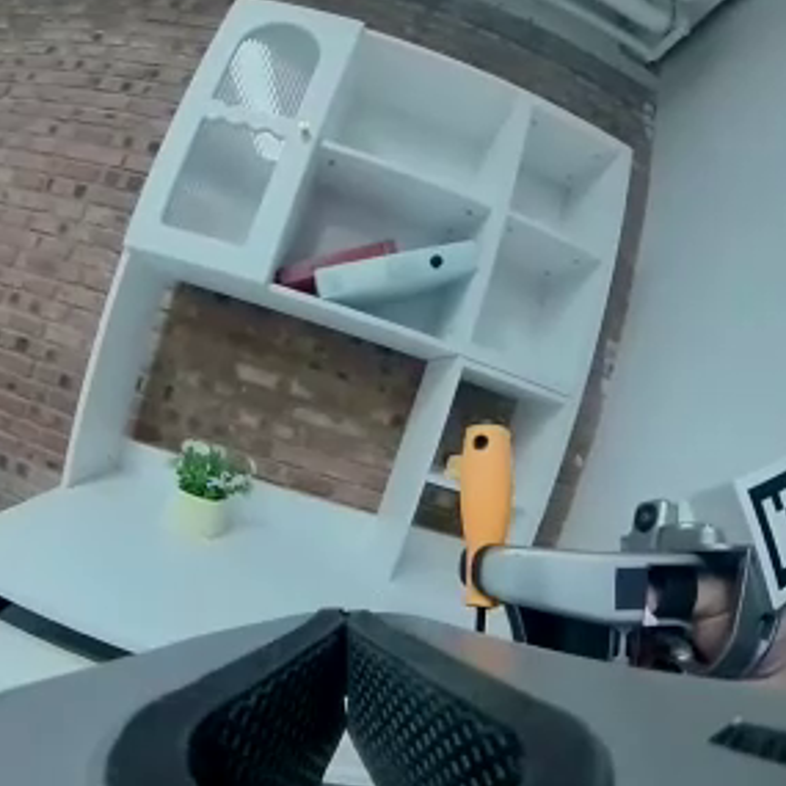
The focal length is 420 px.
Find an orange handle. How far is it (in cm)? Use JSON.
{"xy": [484, 464], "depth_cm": 20.0}
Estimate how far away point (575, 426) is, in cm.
117.1
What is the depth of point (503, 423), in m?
1.109
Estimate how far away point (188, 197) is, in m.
0.750
